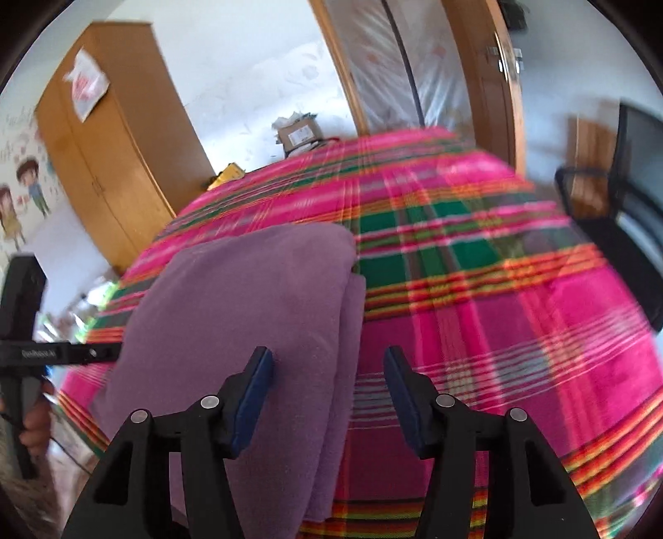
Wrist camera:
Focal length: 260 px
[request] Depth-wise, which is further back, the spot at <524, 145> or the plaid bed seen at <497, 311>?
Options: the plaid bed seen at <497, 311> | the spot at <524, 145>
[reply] the spot at <524, 145>
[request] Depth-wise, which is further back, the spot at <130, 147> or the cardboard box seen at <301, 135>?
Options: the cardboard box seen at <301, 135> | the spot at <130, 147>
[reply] the cardboard box seen at <301, 135>
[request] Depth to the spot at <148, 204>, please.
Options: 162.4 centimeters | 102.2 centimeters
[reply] 102.2 centimeters
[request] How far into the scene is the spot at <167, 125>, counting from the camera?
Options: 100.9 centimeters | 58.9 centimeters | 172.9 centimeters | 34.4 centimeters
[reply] 100.9 centimeters
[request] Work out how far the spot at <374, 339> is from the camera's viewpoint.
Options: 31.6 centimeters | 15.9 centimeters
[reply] 15.9 centimeters
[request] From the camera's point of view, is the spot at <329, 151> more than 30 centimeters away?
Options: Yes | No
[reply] Yes
